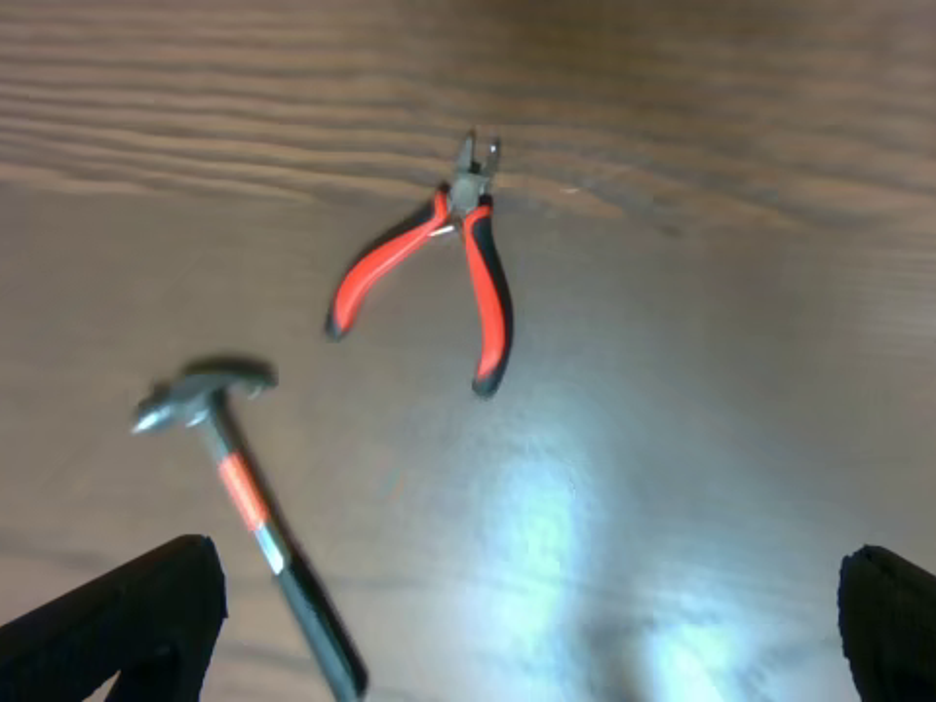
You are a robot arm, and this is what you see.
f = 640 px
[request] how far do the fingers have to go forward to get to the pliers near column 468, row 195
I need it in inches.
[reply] About 8.0 in.
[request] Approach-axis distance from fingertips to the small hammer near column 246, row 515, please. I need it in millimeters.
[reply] About 170 mm.
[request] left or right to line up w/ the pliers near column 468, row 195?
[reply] Left.
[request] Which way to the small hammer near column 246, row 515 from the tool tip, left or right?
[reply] Left.
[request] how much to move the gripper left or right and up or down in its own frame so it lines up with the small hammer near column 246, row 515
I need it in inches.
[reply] Left by 5.5 in; down by 5.3 in.
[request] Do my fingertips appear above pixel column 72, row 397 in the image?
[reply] No.
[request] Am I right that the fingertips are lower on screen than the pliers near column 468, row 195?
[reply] Yes.
